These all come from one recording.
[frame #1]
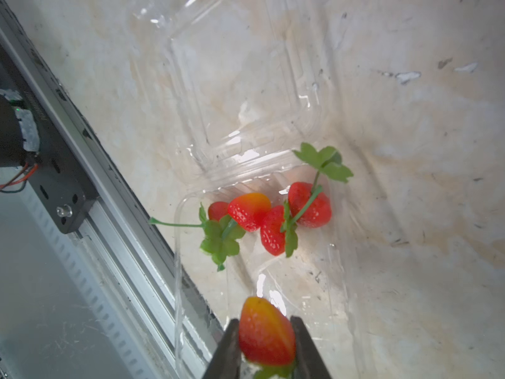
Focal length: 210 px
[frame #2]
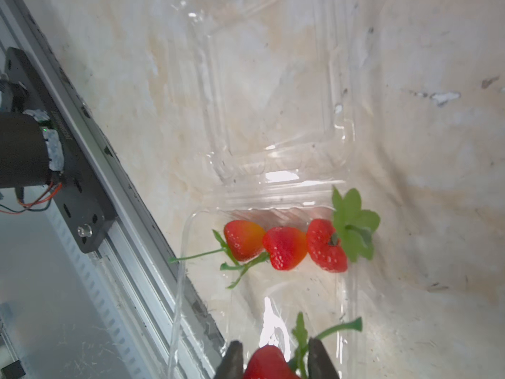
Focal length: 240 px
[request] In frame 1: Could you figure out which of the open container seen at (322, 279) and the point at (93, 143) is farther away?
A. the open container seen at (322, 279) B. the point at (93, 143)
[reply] B. the point at (93, 143)
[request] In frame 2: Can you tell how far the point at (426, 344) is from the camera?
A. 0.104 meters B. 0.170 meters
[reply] A. 0.104 meters
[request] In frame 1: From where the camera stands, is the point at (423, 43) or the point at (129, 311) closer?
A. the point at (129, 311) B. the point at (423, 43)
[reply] B. the point at (423, 43)
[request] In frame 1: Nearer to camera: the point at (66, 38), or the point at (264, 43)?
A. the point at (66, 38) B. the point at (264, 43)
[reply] B. the point at (264, 43)
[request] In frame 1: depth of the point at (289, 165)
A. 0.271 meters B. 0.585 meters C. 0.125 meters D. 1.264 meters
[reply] C. 0.125 meters
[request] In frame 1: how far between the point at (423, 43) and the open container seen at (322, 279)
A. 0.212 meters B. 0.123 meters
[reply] B. 0.123 meters
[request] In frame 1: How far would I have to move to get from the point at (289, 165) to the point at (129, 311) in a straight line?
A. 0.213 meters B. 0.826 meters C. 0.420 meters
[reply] A. 0.213 meters
